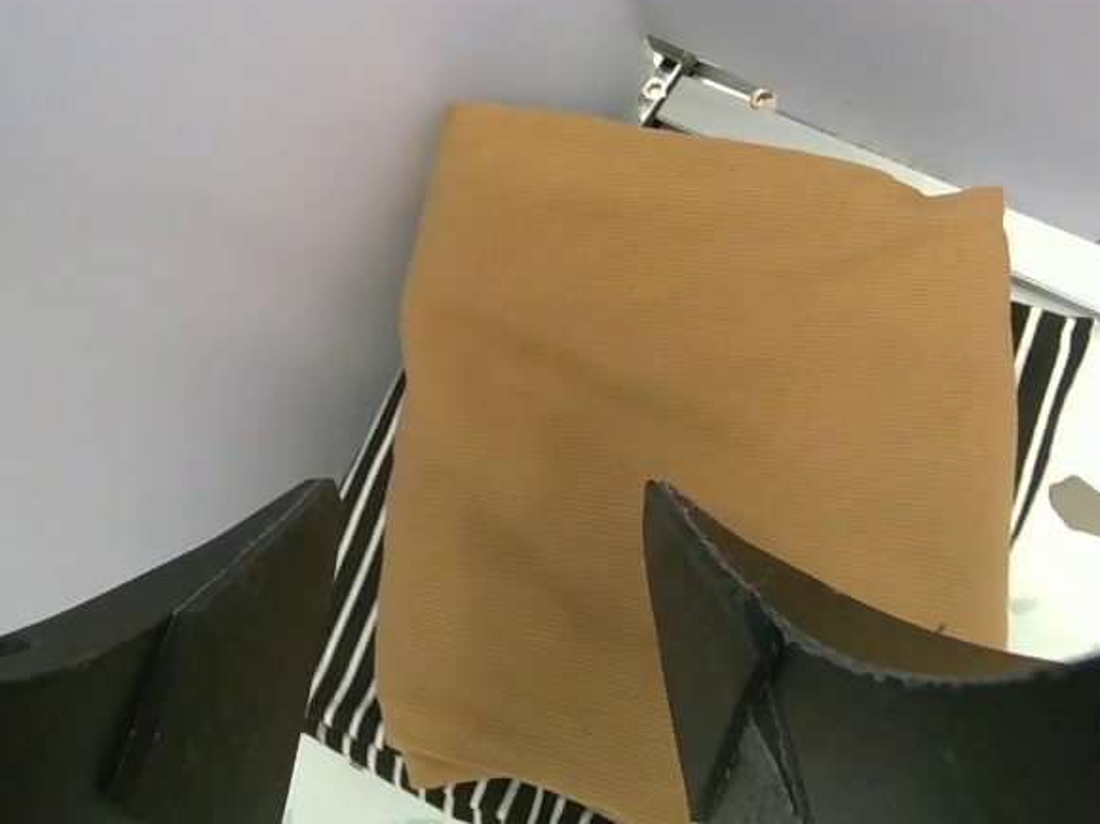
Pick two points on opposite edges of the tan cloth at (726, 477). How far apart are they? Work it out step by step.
Real span ≈ 17.2 cm
Opposite edges: (398, 450), (1009, 502)
Apparent span = sqrt((1009 - 398)^2 + (502 - 450)^2) = 613 px
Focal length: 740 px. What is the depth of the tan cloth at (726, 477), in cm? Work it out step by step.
Distance = focal length * real span / apparent span = 740 * 17.2 / 613 = 20.8 cm
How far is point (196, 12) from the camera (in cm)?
16.1
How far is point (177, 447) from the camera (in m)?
0.222
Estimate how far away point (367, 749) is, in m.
0.242
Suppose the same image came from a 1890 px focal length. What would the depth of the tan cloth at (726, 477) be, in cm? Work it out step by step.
Distance = focal length * real span / apparent span = 1890 * 17.2 / 613 = 53.0 cm
